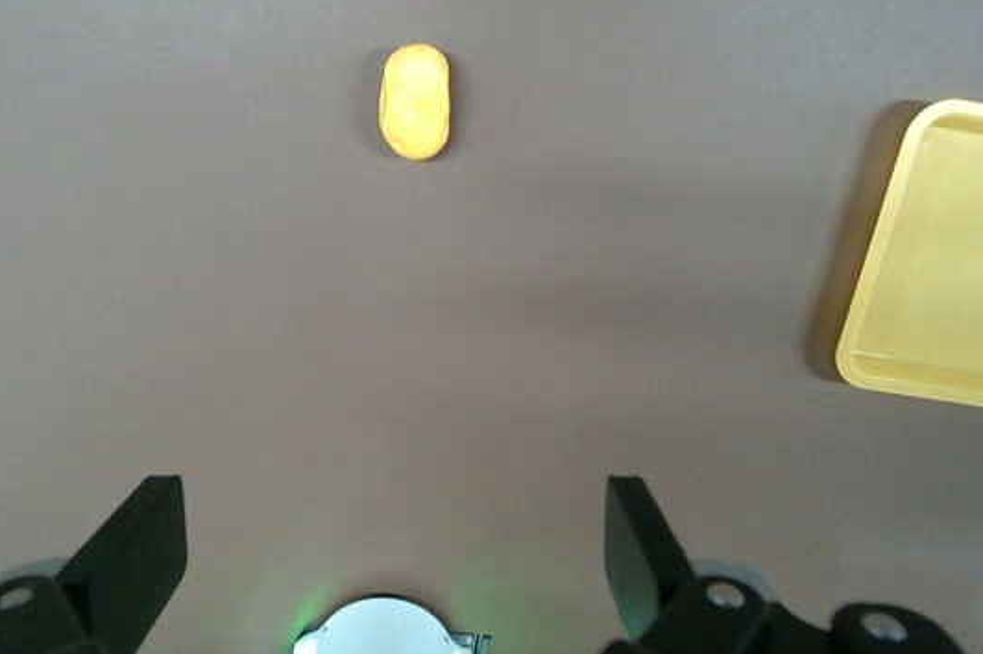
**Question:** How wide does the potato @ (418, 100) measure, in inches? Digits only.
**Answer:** 2.4

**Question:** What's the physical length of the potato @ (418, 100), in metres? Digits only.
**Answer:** 0.092

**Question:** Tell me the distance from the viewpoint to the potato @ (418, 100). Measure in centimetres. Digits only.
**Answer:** 56.2

